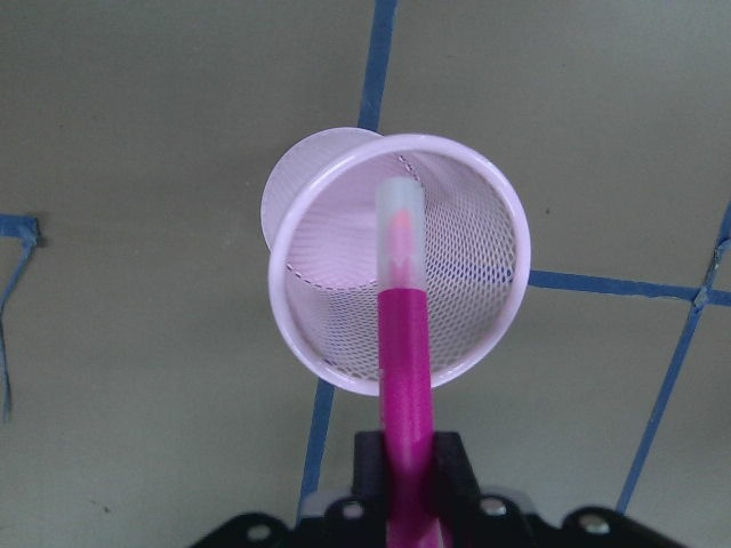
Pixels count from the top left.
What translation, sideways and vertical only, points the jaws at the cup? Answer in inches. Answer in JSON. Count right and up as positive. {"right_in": 1.5, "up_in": 2.6}
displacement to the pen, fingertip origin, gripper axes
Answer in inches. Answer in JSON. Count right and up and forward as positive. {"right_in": 0.0, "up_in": 1.6, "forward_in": 0.0}
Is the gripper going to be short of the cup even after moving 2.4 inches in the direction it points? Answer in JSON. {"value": false}
